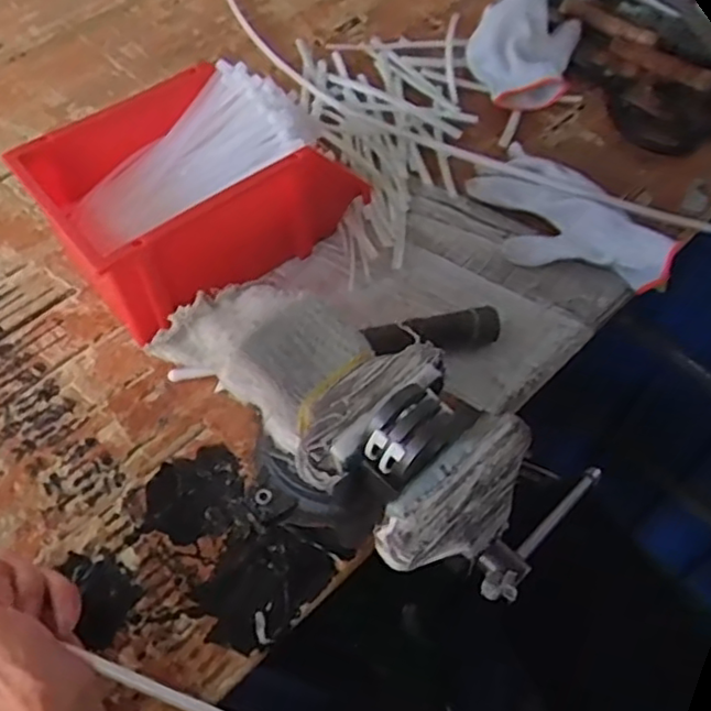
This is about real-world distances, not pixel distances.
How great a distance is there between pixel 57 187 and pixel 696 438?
959mm

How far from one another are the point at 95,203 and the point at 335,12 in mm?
470

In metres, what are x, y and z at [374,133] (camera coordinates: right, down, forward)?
(0.020, -0.225, 0.726)

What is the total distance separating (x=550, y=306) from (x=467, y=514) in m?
0.282

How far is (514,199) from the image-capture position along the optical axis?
670 mm

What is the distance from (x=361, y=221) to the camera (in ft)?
2.123

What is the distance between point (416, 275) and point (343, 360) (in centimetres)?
20.7

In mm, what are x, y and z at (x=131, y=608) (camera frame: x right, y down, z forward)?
(-146, 165, 468)

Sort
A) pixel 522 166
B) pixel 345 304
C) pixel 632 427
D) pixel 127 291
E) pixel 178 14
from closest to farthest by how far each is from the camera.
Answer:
pixel 127 291, pixel 345 304, pixel 522 166, pixel 178 14, pixel 632 427

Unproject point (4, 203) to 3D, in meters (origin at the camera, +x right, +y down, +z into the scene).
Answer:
(-0.330, -0.144, 0.674)

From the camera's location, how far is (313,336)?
0.452m

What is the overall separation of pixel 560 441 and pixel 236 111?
29.12 inches

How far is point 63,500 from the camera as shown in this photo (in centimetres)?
50.7

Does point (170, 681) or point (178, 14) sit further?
point (178, 14)

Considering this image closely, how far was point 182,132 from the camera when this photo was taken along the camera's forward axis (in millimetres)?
616

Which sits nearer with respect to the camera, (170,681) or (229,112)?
(170,681)

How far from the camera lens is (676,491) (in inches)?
45.64

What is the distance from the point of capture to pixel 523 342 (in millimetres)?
590

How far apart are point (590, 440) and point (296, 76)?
69.5cm

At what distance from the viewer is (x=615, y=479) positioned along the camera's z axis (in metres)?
1.157

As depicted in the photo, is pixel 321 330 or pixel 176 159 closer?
pixel 321 330

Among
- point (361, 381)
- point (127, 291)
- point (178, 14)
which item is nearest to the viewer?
point (361, 381)

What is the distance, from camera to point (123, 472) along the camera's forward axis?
519 millimetres
